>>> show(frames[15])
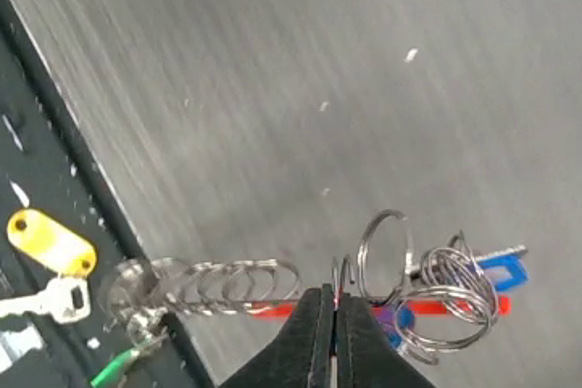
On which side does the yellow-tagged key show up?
Left
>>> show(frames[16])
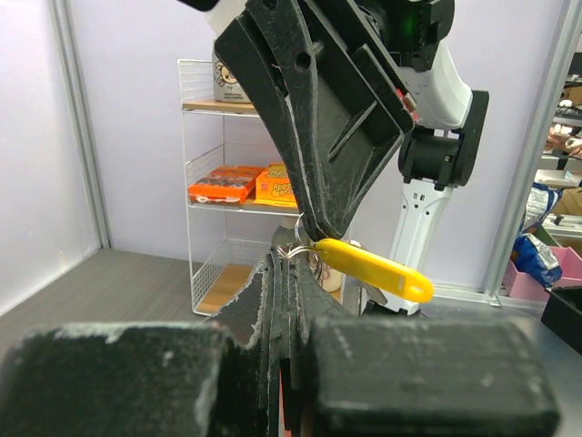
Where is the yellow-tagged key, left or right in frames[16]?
Right
